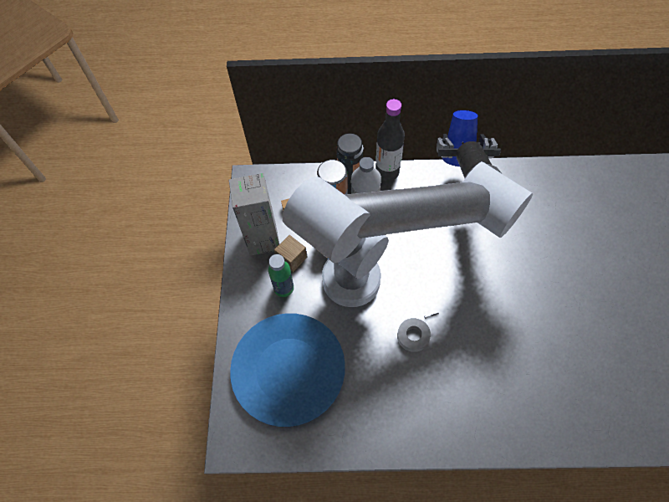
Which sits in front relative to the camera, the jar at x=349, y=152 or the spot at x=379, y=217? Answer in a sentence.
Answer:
The closer one is the spot at x=379, y=217.
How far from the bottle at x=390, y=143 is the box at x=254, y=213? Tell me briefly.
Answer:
approx 0.34 metres
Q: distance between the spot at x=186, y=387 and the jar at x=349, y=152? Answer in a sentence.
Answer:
That's roughly 1.01 metres.
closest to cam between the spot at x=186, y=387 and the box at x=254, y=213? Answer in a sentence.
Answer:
The box at x=254, y=213 sits closer.
